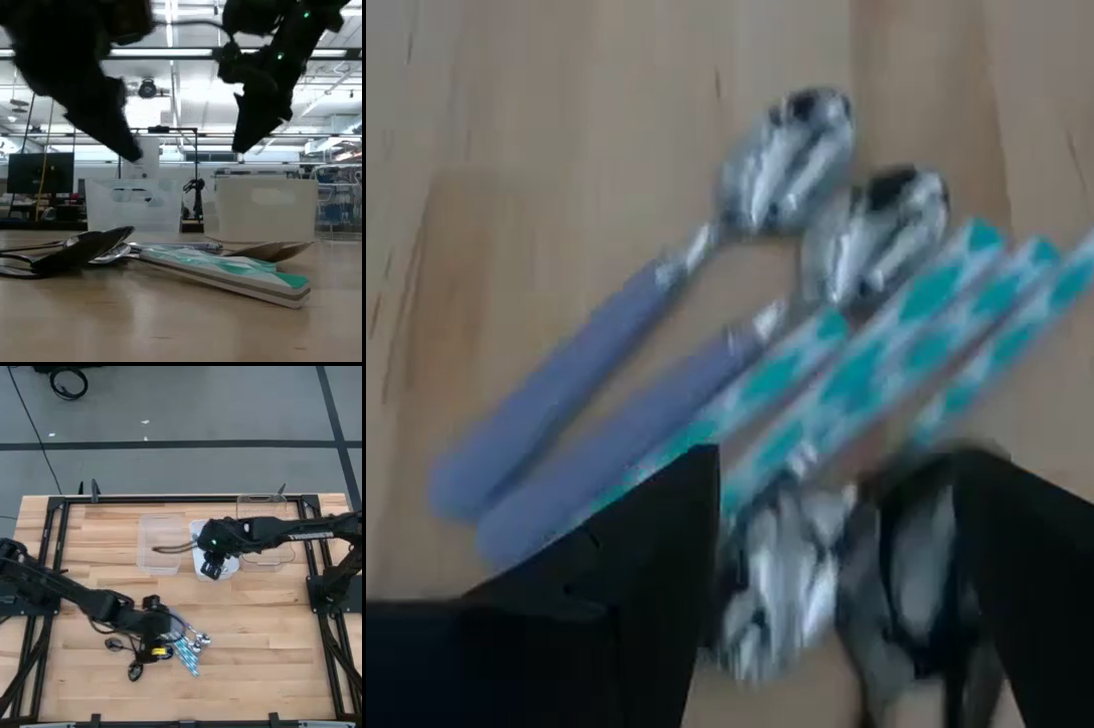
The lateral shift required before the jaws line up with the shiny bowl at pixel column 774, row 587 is 14mm to the left.
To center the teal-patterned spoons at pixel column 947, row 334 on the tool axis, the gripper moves 36mm to the right and 0mm up.
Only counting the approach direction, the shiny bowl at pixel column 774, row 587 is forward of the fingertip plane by 37mm.
